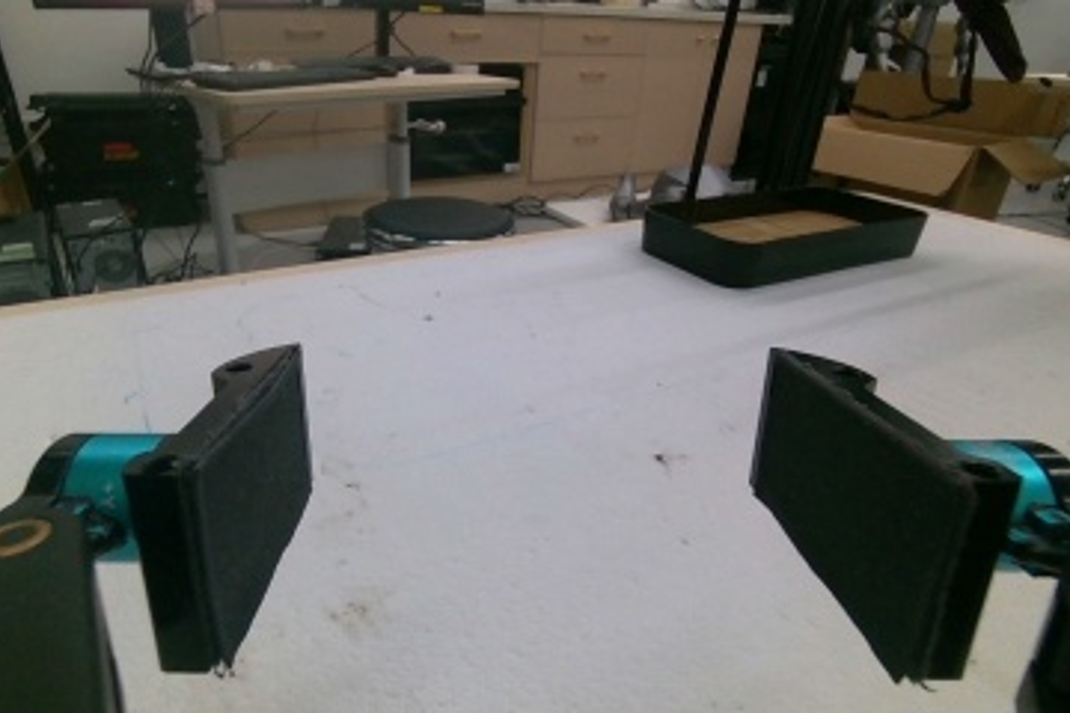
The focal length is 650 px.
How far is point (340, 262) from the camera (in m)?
0.430
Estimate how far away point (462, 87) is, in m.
1.550
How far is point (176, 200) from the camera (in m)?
2.315
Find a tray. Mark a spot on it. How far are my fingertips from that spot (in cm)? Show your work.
Where the fingertips would meet: at (524, 399), depth ≈ 11.4 cm
Tray: at (717, 242), depth ≈ 40.3 cm
Ahead = object depth - fingertip depth = 40.3 - 11.4 = 28.9 cm
Right of the fingertips ≈ 14.5 cm
Down from the fingertips ≈ -7.9 cm
Distance = sqrt(ahead^2 + right^2 + down^2) = sqrt(28.9^2 + 14.5^2 + (-7.9)^2) = 33.3 cm
